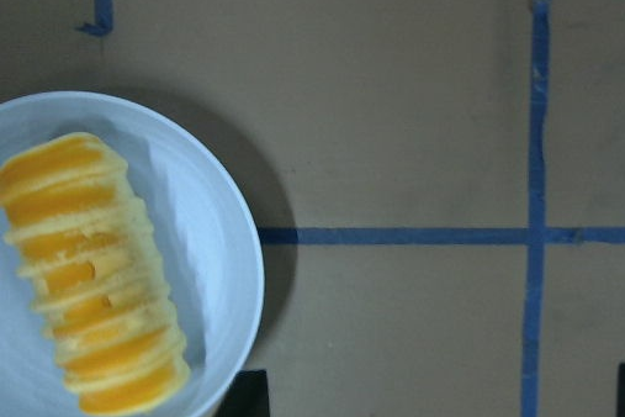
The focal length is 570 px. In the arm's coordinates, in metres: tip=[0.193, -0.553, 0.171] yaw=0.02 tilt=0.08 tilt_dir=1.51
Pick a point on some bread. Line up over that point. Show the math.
Bread: pixel (80, 232)
Where the gripper would land: (416, 262)
Error right in the image ≈ -0.172 m
Error up in the image ≈ 0.027 m
Image right, in the arm's axes = (cos(yaw), sin(yaw)) = (cos(0.02), sin(0.02)) = (1.000, 0.020)
Image up, in the arm's axes = (-sin(yaw), cos(yaw)) = (-0.020, 1.000)
Move = error right × image right + error up × image up = -0.172 × (1.000, 0.020) + 0.027 × (-0.020, 1.000) = (-0.173, 0.024) m
New position = tip + move = (0.193, -0.553) + (-0.173, 0.024) = (0.020, -0.529) m
Distance to move = √((-0.173)² + 0.024²) = 0.175 m
Lined up already (within 0.02 m)? 0.175 ≥ 0.02, so no
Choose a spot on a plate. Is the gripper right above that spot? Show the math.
Plate: pixel (204, 226)
Where the gripper would land: (416, 262)
Error right in the image ≈ -0.123 m
Error up in the image ≈ 0.024 m
Image right, in the arm's axes = (cos(yaw), sin(yaw)) = (cos(0.02), sin(0.02)) = (1.000, 0.020)
Image up, in the arm's axes = (-sin(yaw), cos(yaw)) = (-0.020, 1.000)
Move = error right × image right + error up × image up = -0.123 × (1.000, 0.020) + 0.024 × (-0.020, 1.000) = (-0.123, 0.022) m
New position = tip + move = (0.193, -0.553) + (-0.123, 0.022) = (0.070, -0.531) m
Distance to move = √((-0.123)² + 0.022²) = 0.125 m
Lined up (within 0.02 m)? 0.125 ≥ 0.02, so no
